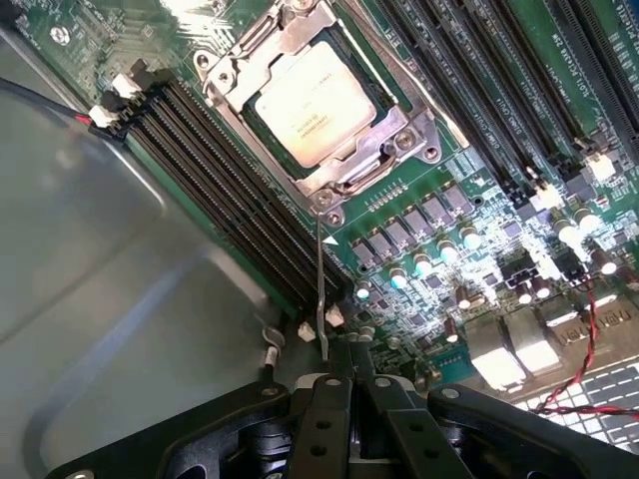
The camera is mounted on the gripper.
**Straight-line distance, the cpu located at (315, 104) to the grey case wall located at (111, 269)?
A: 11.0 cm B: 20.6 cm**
A

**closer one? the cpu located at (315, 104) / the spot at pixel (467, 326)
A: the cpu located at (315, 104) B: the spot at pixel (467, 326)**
A

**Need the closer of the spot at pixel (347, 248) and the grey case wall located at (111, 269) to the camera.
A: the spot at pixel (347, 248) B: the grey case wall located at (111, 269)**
B

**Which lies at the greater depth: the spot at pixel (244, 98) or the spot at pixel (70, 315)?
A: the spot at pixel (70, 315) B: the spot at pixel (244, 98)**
B

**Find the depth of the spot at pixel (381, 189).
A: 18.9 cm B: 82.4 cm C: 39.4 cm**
A

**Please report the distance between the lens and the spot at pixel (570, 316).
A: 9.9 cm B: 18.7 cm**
B

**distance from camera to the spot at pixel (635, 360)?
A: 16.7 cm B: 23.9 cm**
A

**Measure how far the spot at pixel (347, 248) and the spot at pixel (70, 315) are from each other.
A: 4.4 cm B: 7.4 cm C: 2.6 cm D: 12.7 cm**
D

